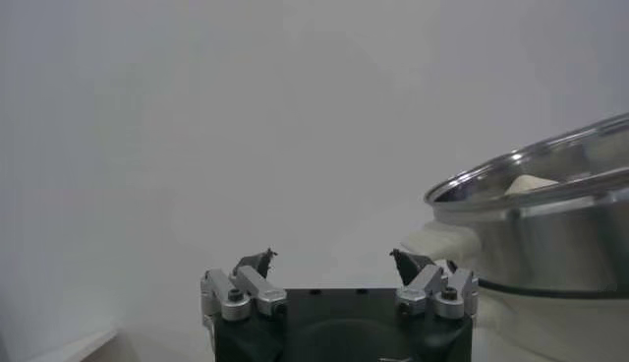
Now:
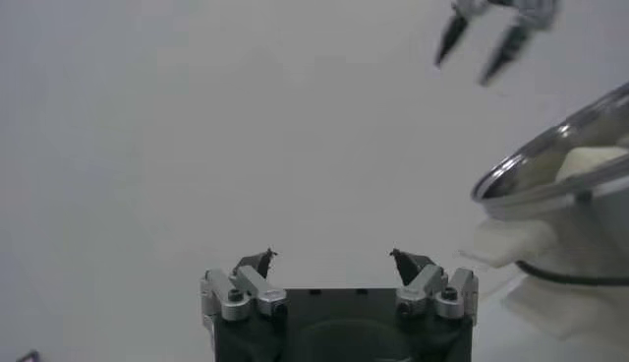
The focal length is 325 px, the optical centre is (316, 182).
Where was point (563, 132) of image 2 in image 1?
[516, 160]
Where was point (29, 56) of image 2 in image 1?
out of view
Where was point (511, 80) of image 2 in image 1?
[490, 101]
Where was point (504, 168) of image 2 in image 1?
[460, 180]
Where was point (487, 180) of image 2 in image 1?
[443, 187]
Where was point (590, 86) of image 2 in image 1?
[555, 124]
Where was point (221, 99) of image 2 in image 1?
[211, 51]
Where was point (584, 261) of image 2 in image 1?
[500, 270]
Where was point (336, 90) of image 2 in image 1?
[327, 69]
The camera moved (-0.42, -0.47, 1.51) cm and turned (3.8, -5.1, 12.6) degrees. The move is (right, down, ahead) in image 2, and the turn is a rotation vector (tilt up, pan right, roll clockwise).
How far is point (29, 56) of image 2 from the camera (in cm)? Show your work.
In image 1: out of view, so can't triangulate
Depth ≈ 65.7 cm
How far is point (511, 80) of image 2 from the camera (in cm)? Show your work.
In image 1: (490, 101)
Lens distortion: small
Without the rotation = (490, 101) rotated by (-3.8, 5.1, -12.6) degrees = (505, 80)
Parallax in x = 505 − 511 = -6 px, too small to triangulate
Depth ≈ 59.4 cm
